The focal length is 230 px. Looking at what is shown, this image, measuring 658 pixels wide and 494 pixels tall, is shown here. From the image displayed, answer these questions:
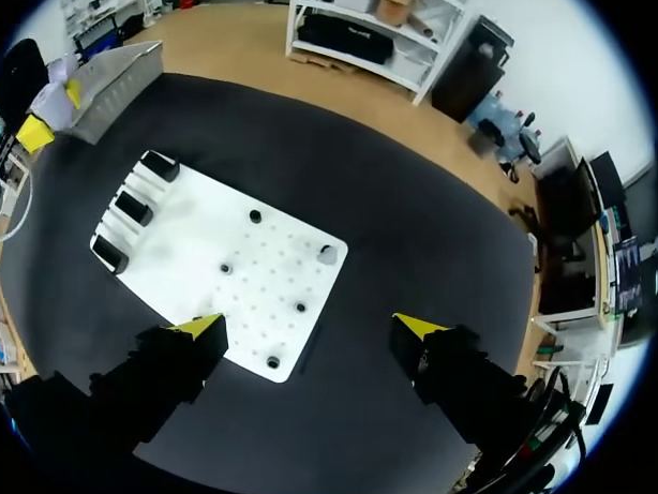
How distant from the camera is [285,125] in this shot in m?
0.27

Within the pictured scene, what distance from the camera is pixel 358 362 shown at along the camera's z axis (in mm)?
216

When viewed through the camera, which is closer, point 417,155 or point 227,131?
point 227,131

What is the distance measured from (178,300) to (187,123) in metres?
0.25

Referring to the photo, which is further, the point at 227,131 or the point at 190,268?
the point at 227,131

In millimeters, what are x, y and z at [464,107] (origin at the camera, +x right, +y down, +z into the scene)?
(1163, -1147, 1385)

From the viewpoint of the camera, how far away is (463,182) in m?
0.32

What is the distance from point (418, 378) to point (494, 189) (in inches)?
75.99

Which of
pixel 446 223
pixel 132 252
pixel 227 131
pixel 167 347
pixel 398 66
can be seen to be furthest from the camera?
pixel 398 66

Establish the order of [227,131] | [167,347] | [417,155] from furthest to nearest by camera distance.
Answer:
[417,155] > [227,131] > [167,347]

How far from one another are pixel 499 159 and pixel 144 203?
7.751ft

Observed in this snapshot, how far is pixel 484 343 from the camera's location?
0.25 meters

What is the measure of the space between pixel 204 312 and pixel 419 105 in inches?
78.01

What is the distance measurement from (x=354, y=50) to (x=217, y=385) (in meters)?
2.00

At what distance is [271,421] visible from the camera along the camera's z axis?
182 mm

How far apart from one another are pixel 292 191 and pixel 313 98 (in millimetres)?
1367

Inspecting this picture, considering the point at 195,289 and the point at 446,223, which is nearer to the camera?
the point at 195,289

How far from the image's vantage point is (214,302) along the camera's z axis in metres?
0.20

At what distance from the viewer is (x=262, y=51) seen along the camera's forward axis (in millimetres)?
1340

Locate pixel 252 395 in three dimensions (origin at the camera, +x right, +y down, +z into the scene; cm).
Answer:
(-7.5, 15.4, 18.6)

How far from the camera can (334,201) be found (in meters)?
0.26

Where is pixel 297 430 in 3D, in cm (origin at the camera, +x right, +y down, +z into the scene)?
(-3.0, 19.9, 18.4)

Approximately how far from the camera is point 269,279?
0.21 metres
